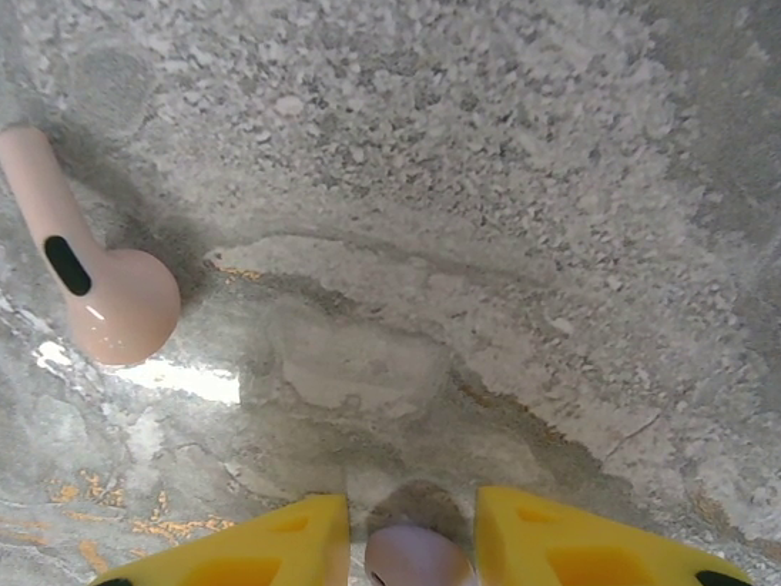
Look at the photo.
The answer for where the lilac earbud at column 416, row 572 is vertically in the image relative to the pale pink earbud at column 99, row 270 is down.
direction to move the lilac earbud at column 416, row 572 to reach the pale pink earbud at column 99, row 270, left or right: left
